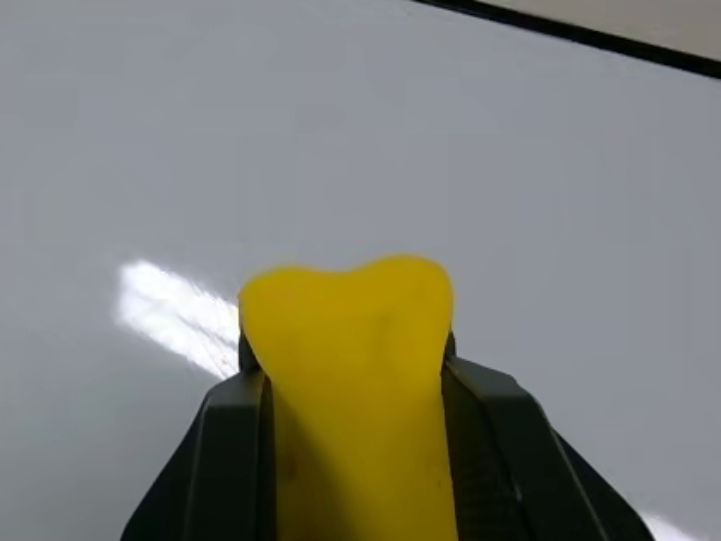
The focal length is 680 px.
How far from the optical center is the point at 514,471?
6.8cm

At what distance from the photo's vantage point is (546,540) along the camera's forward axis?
62 millimetres

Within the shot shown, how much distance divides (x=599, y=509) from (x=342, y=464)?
3.3 centimetres

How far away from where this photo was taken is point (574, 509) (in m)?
0.066

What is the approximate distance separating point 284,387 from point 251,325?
0.011 m

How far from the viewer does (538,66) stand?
17.0cm

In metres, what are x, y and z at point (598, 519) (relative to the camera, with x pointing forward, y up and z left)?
(0.066, -0.024, -0.023)

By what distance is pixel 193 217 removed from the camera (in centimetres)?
16.3

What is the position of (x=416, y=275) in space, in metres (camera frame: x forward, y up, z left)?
(0.105, -0.001, -0.008)

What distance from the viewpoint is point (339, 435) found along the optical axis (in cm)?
8.9

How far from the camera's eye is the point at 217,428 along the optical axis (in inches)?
2.91

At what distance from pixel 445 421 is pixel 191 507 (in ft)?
0.132

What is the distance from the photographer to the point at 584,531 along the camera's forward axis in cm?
6.4

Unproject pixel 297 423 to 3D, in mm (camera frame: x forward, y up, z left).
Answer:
(90, -21, 8)

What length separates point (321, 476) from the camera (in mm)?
87
